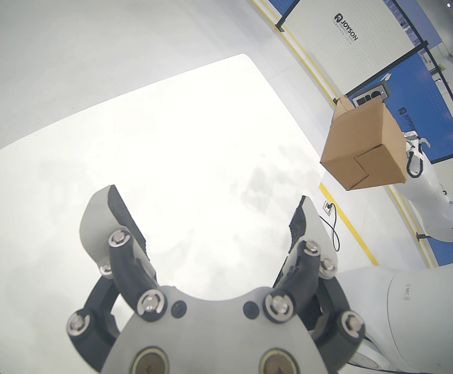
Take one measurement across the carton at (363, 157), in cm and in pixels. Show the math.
Actual span ≈ 12.9 cm
Edges: (363, 104), (363, 188)
Apparent span = 188 - 104 = 84 px
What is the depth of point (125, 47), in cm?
111.1
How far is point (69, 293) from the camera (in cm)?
24.2
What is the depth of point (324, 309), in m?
0.074
